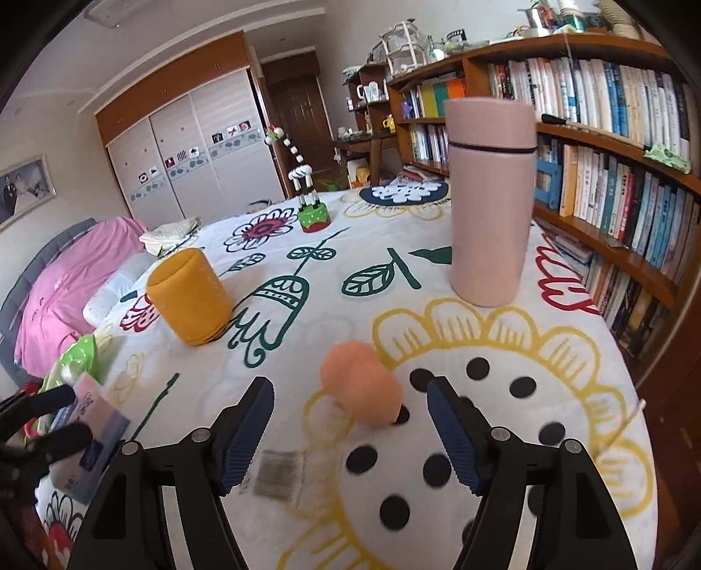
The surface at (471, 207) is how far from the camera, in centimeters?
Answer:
About 16.1 cm
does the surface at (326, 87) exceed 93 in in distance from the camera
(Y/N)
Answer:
Y
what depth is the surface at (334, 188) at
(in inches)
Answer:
About 104.6 in
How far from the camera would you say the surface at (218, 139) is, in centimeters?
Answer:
About 260.3 cm
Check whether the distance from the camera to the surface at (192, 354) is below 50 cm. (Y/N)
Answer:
Y
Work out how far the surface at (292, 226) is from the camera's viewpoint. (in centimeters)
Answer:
About 41.5 cm
